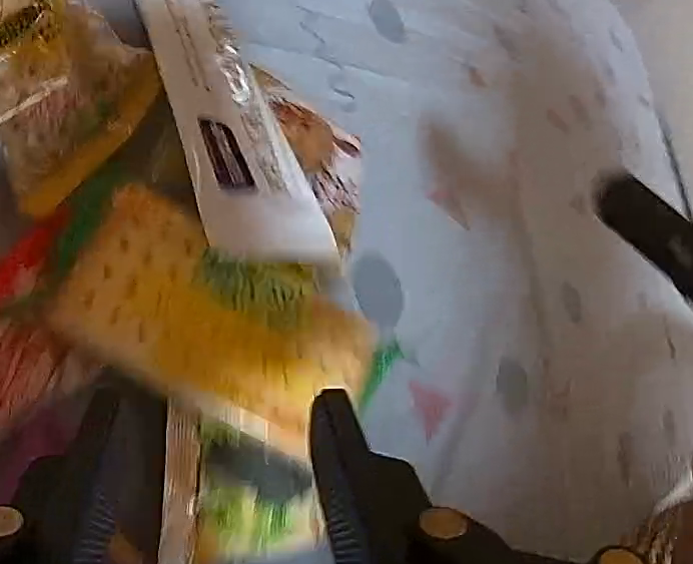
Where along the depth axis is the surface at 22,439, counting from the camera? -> 15.3 cm
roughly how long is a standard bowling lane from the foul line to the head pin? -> it's about 60 feet, or a little over 18 meters.
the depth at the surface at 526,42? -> 46.4 cm
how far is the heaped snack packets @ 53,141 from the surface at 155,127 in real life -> 3.8 cm
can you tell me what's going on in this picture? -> a black two-fingered gripper is reaching over a pile of colorful packets on a pale patterned cloth, and the shot is a bit blurry.
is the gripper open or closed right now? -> it's open
